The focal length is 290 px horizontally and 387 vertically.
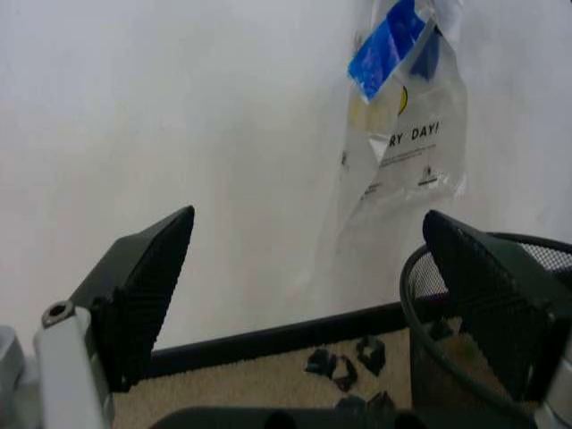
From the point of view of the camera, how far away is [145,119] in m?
0.485

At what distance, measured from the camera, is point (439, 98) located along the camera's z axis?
0.514m

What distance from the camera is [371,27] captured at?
47.3 centimetres

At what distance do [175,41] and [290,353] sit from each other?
0.495m

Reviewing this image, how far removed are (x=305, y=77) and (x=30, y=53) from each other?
17.00 inches

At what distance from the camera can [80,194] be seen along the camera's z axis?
20.14 inches

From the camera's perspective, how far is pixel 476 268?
0.095 metres

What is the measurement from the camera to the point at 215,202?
0.533 meters

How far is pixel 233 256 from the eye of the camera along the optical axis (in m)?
0.565

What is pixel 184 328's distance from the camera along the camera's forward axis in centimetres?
60.2

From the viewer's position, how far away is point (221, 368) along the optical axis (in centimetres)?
61.9

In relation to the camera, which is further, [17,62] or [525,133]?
[525,133]

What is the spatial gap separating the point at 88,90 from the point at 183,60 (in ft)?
0.524

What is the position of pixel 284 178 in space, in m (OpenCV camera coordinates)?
(-0.001, -0.053, 0.531)

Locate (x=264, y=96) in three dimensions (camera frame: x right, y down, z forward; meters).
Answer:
(-0.036, -0.152, 0.490)

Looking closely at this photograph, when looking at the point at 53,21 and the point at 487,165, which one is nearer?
the point at 53,21

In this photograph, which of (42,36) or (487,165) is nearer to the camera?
(42,36)

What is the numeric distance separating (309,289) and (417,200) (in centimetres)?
25.0

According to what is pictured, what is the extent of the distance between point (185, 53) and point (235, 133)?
0.122 meters

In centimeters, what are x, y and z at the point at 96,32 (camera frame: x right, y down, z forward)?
(-29.4, -21.5, 44.5)

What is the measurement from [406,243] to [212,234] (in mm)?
385
